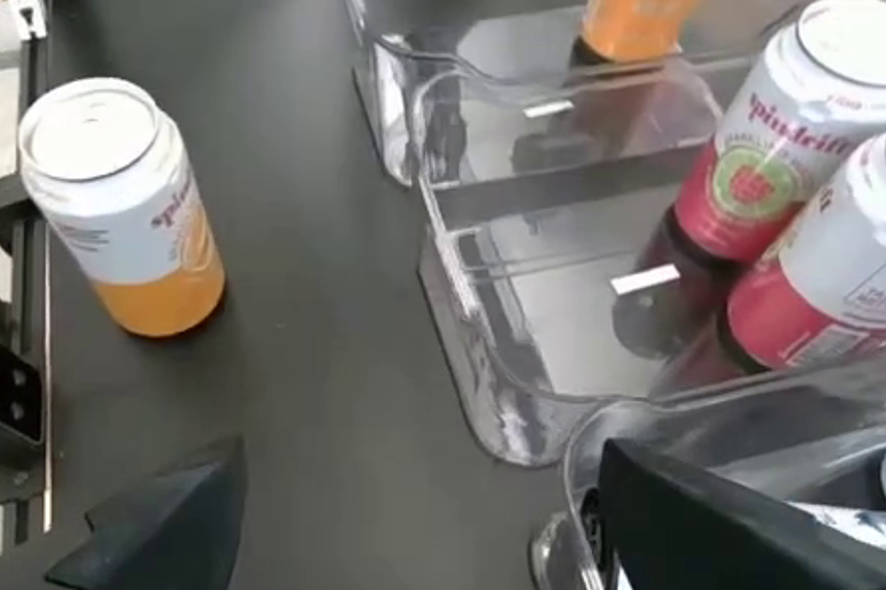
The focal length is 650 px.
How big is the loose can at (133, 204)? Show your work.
Actual size ~ 12.9 cm
Edge pixels: (55, 88), (208, 316)
Size in the image = sqrt((208 - 55)**2 + (316 - 88)**2) = 275 px
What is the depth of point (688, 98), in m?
0.430
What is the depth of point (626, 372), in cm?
34.3
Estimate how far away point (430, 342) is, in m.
0.354
